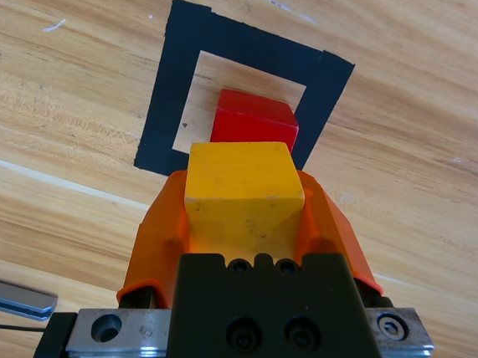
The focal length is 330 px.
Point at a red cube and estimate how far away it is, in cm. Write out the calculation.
Pixel: (253, 120)
Edges: (215, 115), (298, 126)
Size in pixels = sqrt((298 - 215)^2 + (126 - 115)^2) = 84 px
Real size: about 3.9 cm
Depth = focal length * real size / size in pixels = 330 * 3.9 / 84 = 15.3 cm
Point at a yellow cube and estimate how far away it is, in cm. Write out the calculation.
Pixel: (243, 191)
Edges: (184, 203), (305, 201)
Size in pixels = sqrt((305 - 184)^2 + (203 - 201)^2) = 121 px
Real size: about 4.2 cm
Depth = focal length * real size / size in pixels = 330 * 4.2 / 121 = 11.5 cm
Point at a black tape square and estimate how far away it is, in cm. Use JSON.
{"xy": [253, 40], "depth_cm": 17.5}
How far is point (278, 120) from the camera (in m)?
0.155
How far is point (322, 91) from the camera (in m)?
0.185
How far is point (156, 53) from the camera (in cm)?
18.0
